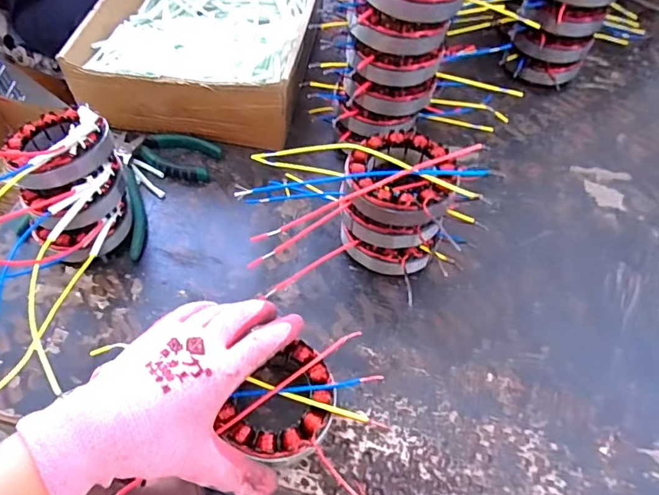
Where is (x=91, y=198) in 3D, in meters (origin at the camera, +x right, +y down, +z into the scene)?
(-0.196, -0.040, 0.381)

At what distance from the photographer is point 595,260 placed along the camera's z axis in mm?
469

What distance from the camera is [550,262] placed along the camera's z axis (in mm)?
466

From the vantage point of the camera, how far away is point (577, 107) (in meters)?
0.602

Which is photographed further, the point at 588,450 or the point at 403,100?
the point at 403,100

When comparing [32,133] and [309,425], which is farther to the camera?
[32,133]

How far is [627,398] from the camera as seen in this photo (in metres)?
0.398

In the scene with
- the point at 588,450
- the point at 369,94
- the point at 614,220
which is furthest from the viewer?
the point at 614,220

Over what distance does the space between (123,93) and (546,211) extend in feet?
1.434

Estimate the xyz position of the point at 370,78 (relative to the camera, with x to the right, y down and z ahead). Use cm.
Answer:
(3.6, -15.5, 44.3)

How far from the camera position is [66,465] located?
0.242 metres

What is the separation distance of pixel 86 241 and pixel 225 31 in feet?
1.003

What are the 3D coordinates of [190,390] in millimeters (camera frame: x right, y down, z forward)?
(-82, 82, 284)

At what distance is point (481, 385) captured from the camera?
0.395 metres

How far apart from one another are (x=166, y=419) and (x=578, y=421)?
0.293m

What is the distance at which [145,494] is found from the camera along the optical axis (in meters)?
0.528

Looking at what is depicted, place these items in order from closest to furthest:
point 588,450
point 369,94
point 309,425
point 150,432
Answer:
point 150,432 → point 309,425 → point 588,450 → point 369,94

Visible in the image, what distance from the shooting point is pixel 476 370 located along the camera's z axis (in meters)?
0.401

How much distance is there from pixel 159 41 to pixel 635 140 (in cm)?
53.9

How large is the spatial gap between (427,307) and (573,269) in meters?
0.140

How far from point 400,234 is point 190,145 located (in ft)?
0.847

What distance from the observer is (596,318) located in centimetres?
43.7

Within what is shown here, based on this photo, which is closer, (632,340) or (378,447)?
(378,447)
